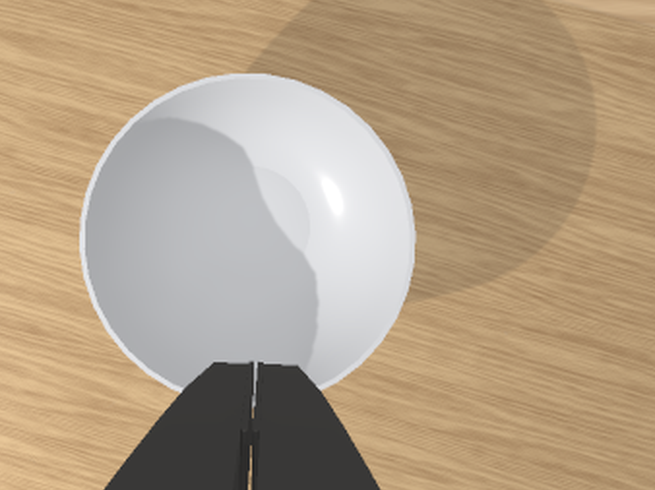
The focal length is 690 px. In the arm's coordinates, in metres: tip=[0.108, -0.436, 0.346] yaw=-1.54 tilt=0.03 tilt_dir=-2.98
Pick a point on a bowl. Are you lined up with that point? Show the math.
Bowl: pixel (247, 231)
Spot straight below the gripper: (265, 223)
Offset right in the picture ~ -0.012 m
Offset up in the picture ~ -0.006 m
Picture right, in the arm's axes = (cos(yaw), sin(yaw)) = (cos(-1.54), sin(-1.54)) = (0.031, -1.000)
Picture up, in the arm's axes = (-sin(yaw), cos(yaw)) = (1.000, 0.031)
Move = offset right * picture right + offset up * picture up = -0.012 * (0.031, -1.000) + (-0.006) * (1.000, 0.031) = (-0.006, 0.012) m
Target = tip + move = (0.108, -0.436) + (-0.006, 0.012) = (0.102, -0.424) m
Distance to move = sqrt((-0.006)**2 + 0.012**2) = 0.013 m
Lined up (within 0.02 m)? 0.013 < 0.02, so yes
